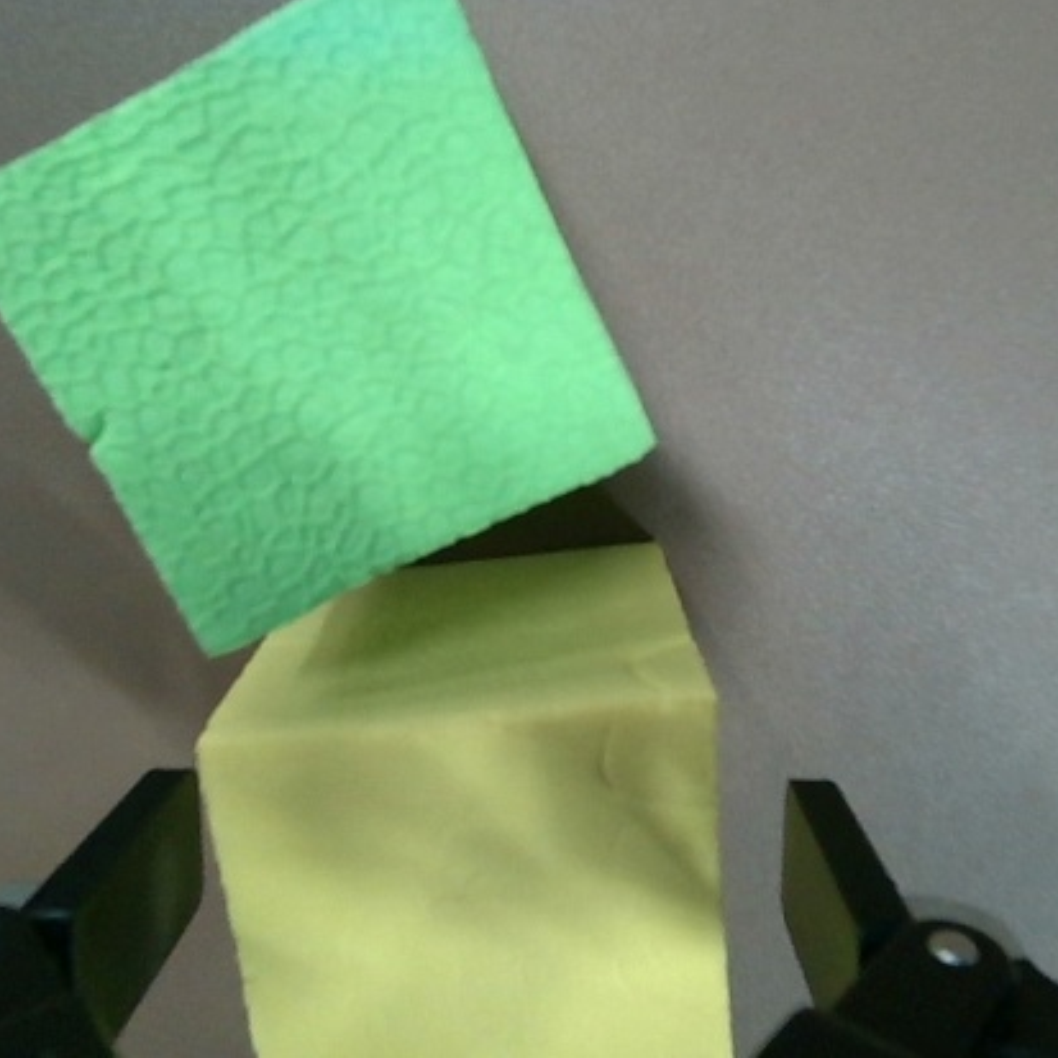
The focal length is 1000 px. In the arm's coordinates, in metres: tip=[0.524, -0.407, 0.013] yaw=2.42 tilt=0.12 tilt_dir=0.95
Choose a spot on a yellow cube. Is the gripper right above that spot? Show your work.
Yellow cube: at (472, 854)
Spot straight below the gripper: (493, 829)
Error right in the picture ≈ 0.000 m
Error up in the picture ≈ 0.023 m (measured in the arm's xy plane; from this camera angle, the point appears below the landing spot)
Picture right, in the arm's axes = (cos(yaw), sin(yaw)) = (cos(2.42), sin(2.42)) = (-0.751, 0.661)
Picture up, in the arm's axes = (-sin(yaw), cos(yaw)) = (-0.661, -0.751)
Move = error right × picture right + error up × picture up = 0.000 × (-0.751, 0.661) + 0.023 × (-0.661, -0.751) = (-0.015, -0.017) m
Target = tip + move = (0.524, -0.407) + (-0.015, -0.017) = (0.509, -0.424) m
Distance to move = √((-0.015)² + (-0.017)²) = 0.023 m
Lined up (within 0.02 m)? 0.023 ≥ 0.02, so no
